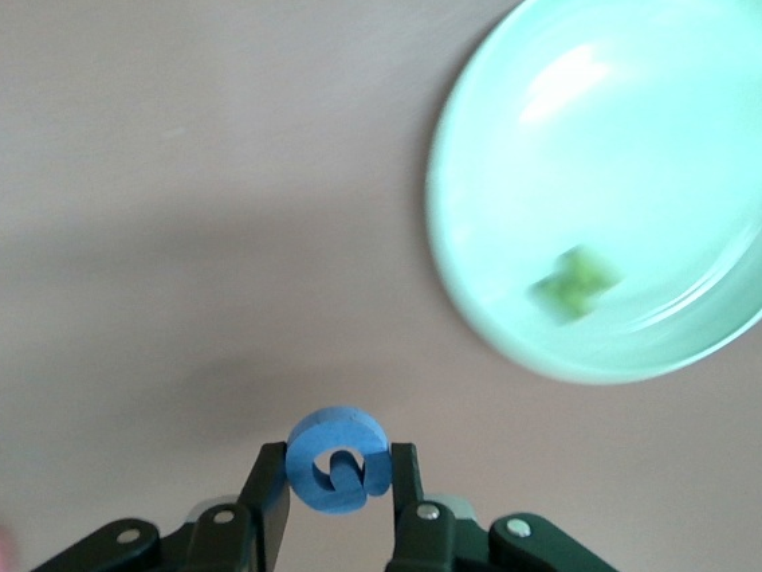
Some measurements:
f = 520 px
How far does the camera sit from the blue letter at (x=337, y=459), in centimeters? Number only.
14.9
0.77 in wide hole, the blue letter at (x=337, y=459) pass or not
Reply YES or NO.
NO
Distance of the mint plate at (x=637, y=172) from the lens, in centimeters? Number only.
25.9
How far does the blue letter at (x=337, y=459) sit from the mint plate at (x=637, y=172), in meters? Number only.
0.210
